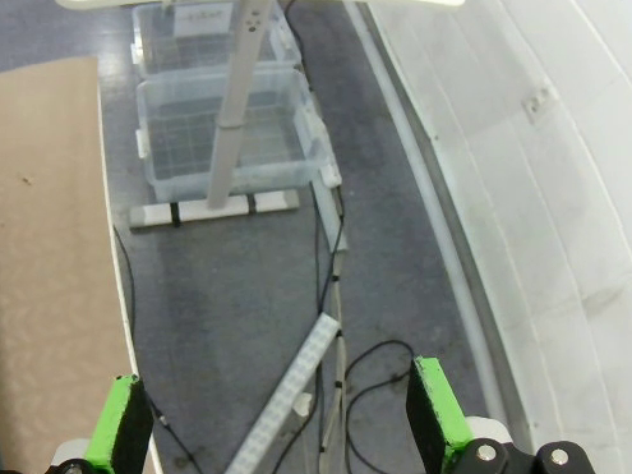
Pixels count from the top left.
How far does the spot at (510, 406) lie from the point of view of this shot?
Answer: It's about 1.29 m away.
How far back from the lens is the spot at (377, 311)?
Answer: The depth is 1.35 m.
Calculate the distance from the spot at (510, 406) to the spot at (207, 224).
Answer: They're about 1.08 m apart.
closer to camera: the spot at (462, 325) or the spot at (52, 118)?
Answer: Going with the spot at (52, 118).
